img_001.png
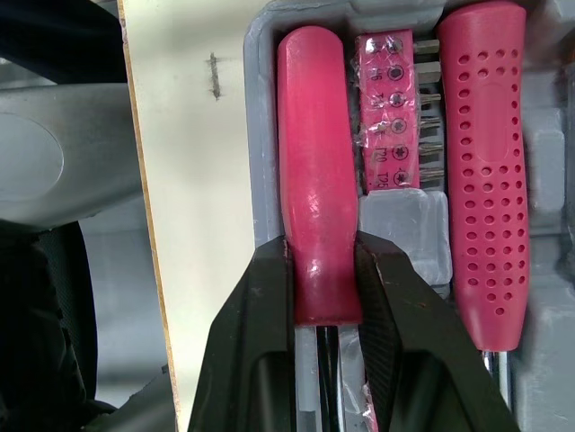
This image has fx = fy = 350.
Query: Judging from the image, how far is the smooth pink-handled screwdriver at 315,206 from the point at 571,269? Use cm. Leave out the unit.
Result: 7.8
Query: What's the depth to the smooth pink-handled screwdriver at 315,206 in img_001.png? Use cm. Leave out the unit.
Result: 8.9
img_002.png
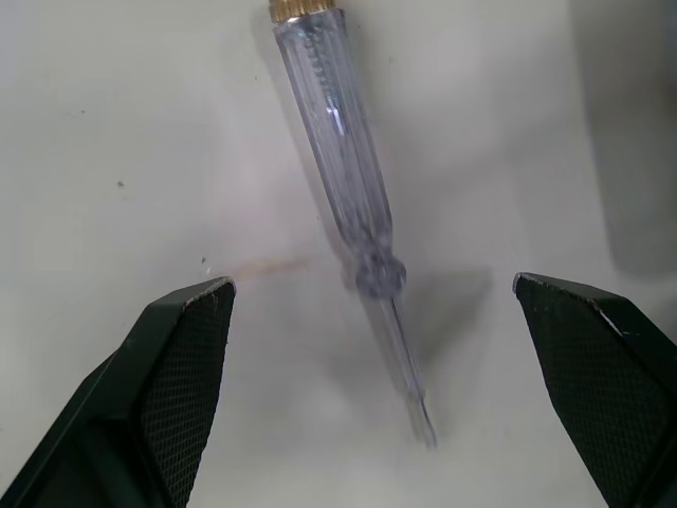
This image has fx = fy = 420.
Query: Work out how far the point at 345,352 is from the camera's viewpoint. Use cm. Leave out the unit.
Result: 11.5
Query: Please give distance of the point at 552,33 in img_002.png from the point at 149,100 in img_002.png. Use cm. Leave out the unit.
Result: 8.9
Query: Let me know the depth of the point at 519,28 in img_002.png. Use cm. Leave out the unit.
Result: 8.7
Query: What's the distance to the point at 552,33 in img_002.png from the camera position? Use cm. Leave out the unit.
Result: 8.7
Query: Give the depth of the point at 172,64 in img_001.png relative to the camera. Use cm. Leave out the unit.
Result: 12.3
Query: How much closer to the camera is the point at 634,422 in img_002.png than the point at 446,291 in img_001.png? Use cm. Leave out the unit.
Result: 4.2
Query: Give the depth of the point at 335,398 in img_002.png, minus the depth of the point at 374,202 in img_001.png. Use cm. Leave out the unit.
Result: 2.0
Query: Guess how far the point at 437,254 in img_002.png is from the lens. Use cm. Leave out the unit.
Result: 10.5
